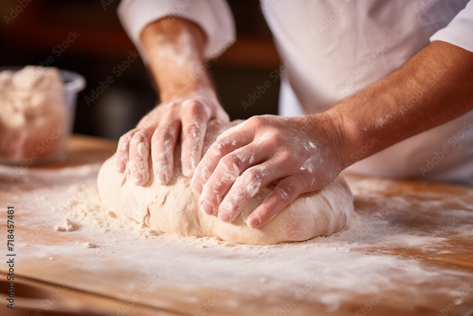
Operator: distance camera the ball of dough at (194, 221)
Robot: Maybe 0.652m.
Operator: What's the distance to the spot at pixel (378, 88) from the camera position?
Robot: The camera is 0.678m from the spot at pixel (378, 88).
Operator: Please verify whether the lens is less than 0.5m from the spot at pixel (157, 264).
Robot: no
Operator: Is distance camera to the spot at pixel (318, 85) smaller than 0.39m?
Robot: no
